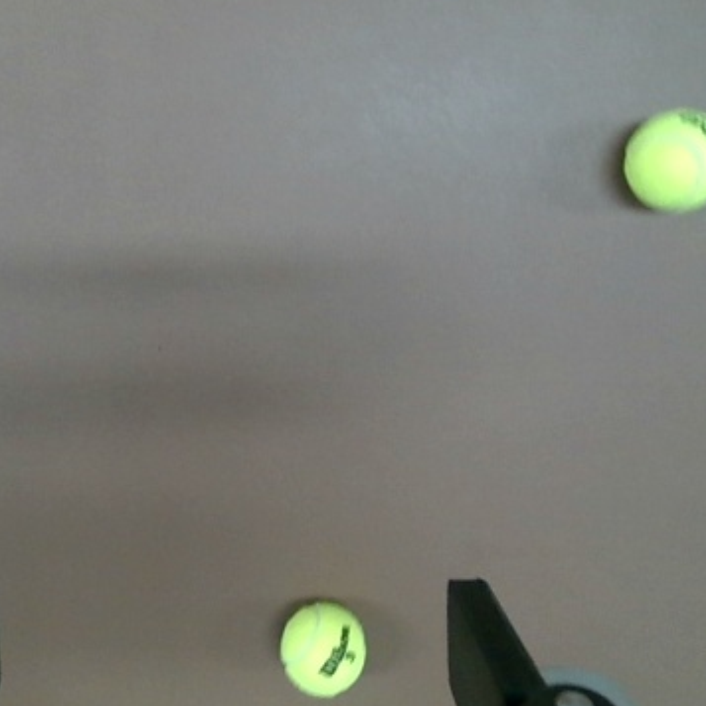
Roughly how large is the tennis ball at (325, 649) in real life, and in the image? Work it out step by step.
True size ≈ 6.6 cm
Endpoints: (281, 649), (364, 649)
Size in pixels = 364 - 281 = 83 px
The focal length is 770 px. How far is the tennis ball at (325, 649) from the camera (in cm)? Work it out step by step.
Distance from the camera = focal length * true size / size in pixels = 770 * 6.6 / 83 = 61.2 cm
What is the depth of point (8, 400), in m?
0.635
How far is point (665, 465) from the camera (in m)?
0.600
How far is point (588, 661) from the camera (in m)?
0.639
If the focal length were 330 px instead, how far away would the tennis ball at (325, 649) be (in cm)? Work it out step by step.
Distance from the camera = focal length * true size / size in pixels = 330 * 6.6 / 83 = 26.2 cm
